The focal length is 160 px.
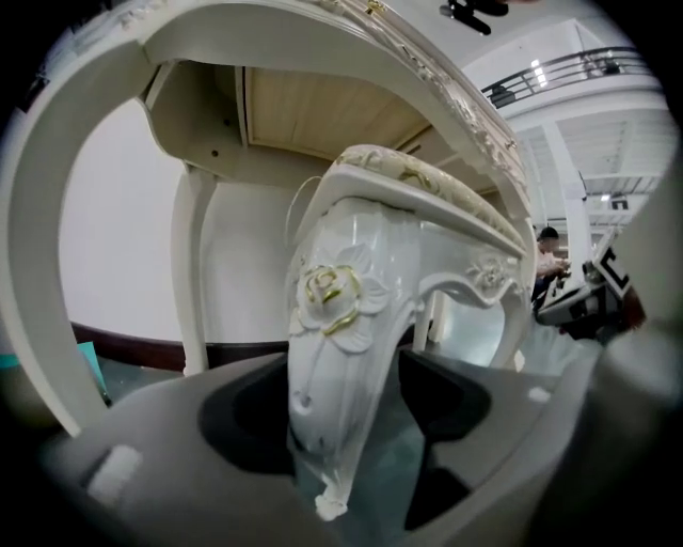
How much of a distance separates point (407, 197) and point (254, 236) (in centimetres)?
38.7

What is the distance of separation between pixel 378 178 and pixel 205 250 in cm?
44.9

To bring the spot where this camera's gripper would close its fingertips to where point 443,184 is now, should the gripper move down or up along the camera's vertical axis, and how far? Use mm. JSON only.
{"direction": "up", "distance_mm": 110}

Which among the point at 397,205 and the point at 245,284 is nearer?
the point at 397,205

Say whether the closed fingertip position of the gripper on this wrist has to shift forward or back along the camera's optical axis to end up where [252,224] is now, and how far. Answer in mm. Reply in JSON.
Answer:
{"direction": "forward", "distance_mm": 245}

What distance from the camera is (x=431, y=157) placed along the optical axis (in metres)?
0.238

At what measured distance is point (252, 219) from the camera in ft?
1.157

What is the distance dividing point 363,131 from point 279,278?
0.391 meters

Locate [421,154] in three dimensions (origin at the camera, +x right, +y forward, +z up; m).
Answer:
(0.152, 0.260, 0.236)

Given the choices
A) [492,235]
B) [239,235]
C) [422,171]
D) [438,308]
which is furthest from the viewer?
[438,308]

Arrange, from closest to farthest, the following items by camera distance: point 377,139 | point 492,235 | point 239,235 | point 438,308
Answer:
point 492,235
point 377,139
point 239,235
point 438,308

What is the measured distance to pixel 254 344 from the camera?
397mm

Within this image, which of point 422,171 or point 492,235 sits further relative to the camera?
point 492,235

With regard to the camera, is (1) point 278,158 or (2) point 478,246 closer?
(2) point 478,246

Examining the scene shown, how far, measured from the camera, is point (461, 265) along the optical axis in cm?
10.4

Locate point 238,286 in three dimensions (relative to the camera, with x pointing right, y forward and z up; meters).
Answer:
(-0.273, 0.370, -0.037)

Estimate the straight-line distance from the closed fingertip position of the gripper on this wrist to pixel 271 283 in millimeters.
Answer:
349

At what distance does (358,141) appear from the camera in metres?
0.294

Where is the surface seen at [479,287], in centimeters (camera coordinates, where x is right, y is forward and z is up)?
(11.7, 11.5, -1.3)

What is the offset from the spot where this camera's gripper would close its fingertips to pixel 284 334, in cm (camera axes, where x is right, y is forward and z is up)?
(-18.2, 32.4, -12.8)

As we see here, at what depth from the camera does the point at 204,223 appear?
31.9cm

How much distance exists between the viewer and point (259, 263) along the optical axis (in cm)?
37.9

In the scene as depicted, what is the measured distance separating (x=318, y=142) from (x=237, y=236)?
29.4 centimetres

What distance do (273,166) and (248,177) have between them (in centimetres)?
6.9

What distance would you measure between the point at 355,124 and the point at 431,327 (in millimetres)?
814

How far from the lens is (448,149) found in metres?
0.194

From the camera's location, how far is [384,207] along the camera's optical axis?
78 mm
